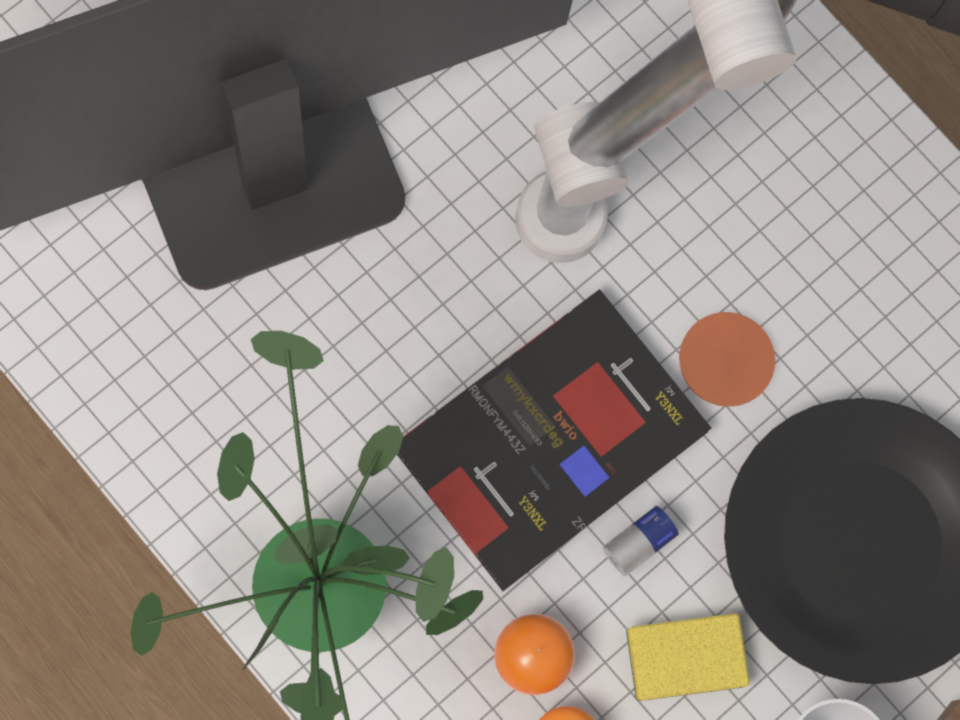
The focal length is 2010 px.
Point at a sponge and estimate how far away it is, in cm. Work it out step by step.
Location: (687, 657)
Edge pixels: (631, 664), (744, 649)
Apparent size = √((744 − 631)² + (664 − 649)²) = 114 px
Physical size ≈ 10.0 cm
Distance from the camera = focal length × physical size ÷ apparent size = 2010 × 10.0 ÷ 114 = 176.3 cm
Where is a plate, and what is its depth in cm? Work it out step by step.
Location: (851, 540)
Edge pixels: (842, 399), (842, 680)
Apparent size = 680 − 399 = 281 px
Physical size ≈ 25.1 cm
Distance from the camera = focal length × physical size ÷ apparent size = 2010 × 25.1 ÷ 281 = 179.5 cm
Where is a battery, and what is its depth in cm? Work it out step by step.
Location: (640, 540)
Edge pixels: (612, 562), (669, 518)
Apparent size = √((669 − 612)² + (562 − 518)²) = 72 px
Physical size ≈ 6.4 cm
Distance from the camera = focal length × physical size ÷ apparent size = 2010 × 6.4 ÷ 72 = 178.7 cm
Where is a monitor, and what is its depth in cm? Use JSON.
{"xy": [241, 92], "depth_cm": 157.2}
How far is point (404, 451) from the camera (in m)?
1.781
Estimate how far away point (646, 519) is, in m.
1.770
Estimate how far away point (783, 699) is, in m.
1.771
